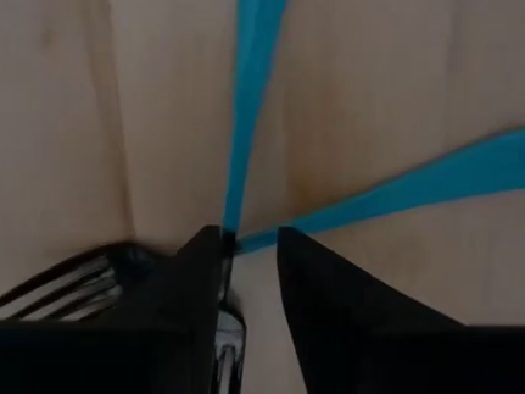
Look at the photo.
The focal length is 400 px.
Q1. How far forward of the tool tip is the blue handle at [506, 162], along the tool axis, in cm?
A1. 2.0 cm

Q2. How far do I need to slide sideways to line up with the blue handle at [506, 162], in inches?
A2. right: 3.1 in

